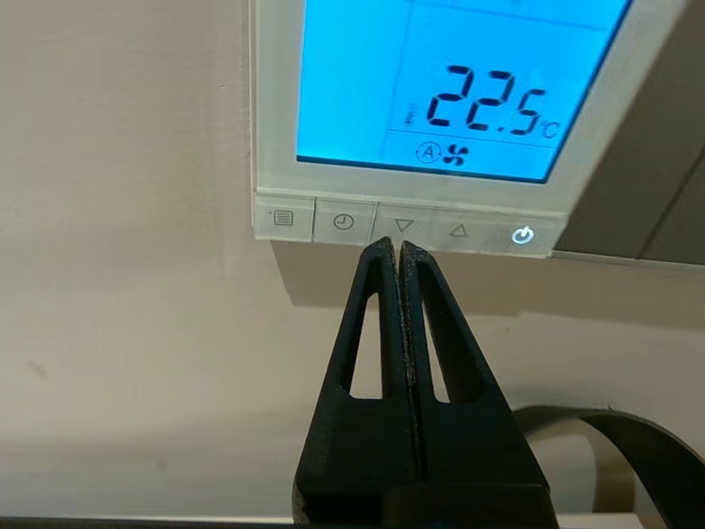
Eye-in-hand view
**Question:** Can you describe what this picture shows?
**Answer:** A black gripper points up at the buttons of a wall-mounted thermostat with a lit blue screen, on a pale wall.

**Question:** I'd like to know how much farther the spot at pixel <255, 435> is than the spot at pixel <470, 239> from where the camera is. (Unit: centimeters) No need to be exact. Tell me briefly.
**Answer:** Depth-wise, the spot at pixel <255, 435> exceeds the spot at pixel <470, 239> by 10 centimetres.

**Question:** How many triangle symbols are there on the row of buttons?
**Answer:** There are two triangle symbols.

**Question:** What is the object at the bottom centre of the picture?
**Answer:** It is a black gripper with its two fingers close together.

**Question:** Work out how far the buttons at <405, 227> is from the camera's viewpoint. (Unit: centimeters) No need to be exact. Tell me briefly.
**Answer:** Along the camera's viewing axis, the buttons at <405, 227> is 13 centimetres out.

